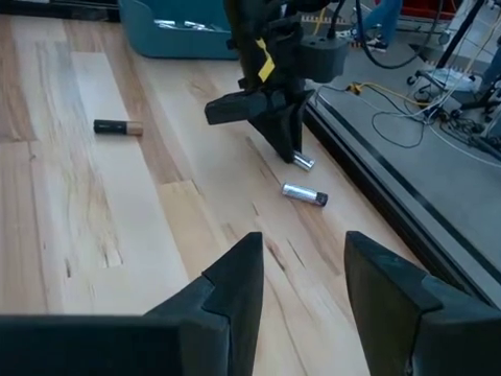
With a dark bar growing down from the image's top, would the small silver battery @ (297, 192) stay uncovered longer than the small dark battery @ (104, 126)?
yes
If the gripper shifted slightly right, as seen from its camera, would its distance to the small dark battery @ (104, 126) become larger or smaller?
larger
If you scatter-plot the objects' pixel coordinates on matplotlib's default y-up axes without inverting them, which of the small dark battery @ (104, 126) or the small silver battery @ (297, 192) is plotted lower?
the small dark battery
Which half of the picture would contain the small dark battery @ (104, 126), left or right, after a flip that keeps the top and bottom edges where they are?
right
